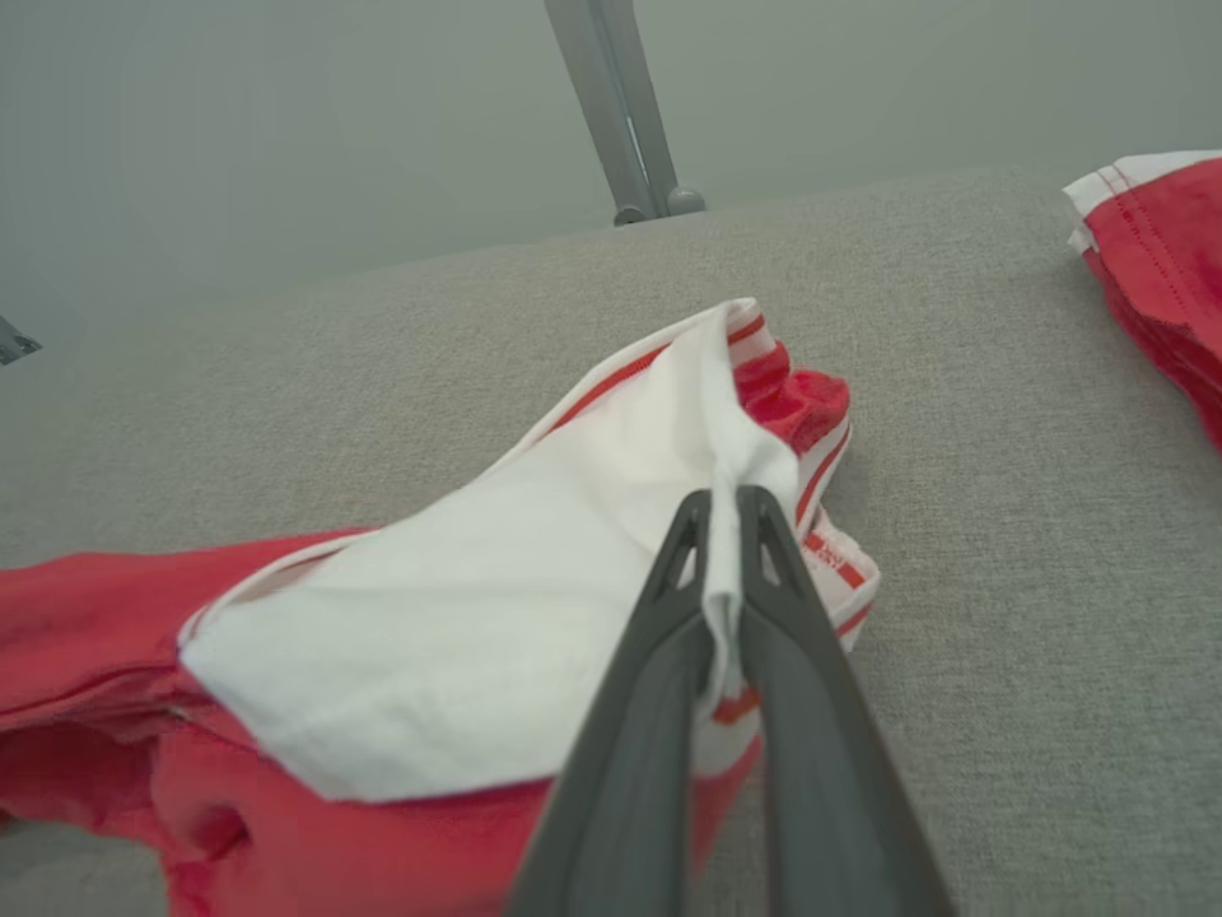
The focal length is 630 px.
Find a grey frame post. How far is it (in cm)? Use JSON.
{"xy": [634, 129], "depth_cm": 57.8}
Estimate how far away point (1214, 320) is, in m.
0.186
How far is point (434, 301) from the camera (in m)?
0.345
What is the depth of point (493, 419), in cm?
25.9
